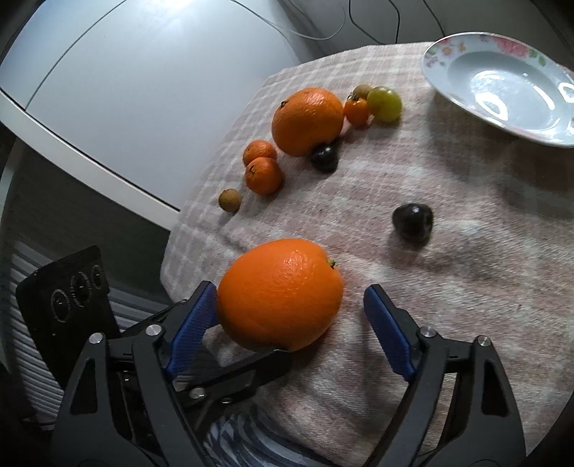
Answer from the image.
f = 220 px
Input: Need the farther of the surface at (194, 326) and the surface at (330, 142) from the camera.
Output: I'd go with the surface at (330, 142).
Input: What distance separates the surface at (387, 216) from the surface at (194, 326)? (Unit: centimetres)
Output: I get 13.5 cm.
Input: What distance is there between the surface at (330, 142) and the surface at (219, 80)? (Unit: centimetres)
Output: approx 30.9 cm
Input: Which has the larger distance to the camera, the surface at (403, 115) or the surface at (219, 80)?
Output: The more distant is the surface at (219, 80).
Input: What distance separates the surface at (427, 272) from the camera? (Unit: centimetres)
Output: It's roughly 11.1 cm from the lens.
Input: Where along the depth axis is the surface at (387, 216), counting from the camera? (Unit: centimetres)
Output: 14.3 cm.
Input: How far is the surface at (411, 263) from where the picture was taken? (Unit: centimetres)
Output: About 12.0 cm.
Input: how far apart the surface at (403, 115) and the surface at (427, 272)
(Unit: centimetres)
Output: ~14.4 cm
